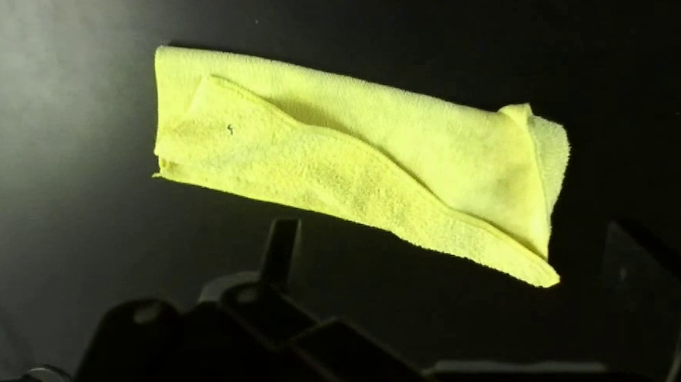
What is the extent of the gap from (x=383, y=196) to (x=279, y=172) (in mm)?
94

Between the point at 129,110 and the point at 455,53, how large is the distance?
0.925ft

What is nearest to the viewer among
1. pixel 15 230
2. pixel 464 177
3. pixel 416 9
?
pixel 416 9

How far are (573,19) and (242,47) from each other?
0.852ft

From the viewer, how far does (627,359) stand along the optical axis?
56.9 centimetres

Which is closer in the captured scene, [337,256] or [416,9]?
[416,9]

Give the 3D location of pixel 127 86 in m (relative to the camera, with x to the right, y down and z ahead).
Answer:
(-0.182, -0.090, 0.484)

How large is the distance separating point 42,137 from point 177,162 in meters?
0.13

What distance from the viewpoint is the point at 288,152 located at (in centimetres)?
49.2

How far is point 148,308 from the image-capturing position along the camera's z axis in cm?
10.9

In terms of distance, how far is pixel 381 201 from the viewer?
49.5 centimetres

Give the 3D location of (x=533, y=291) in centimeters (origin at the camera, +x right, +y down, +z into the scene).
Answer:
(18.2, 9.5, 54.1)

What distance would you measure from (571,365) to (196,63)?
1.512 feet

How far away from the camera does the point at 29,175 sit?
21.14 inches

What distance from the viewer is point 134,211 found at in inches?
21.40

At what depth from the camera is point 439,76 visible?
17.82 inches

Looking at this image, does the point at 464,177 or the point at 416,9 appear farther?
the point at 464,177

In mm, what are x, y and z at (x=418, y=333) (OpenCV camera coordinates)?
(79, 143, 578)

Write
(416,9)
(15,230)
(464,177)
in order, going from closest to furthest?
(416,9) → (464,177) → (15,230)

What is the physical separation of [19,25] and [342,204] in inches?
12.17

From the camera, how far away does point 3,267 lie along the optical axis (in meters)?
0.59

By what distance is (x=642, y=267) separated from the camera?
5.53 inches

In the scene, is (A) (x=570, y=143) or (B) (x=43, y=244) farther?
(B) (x=43, y=244)
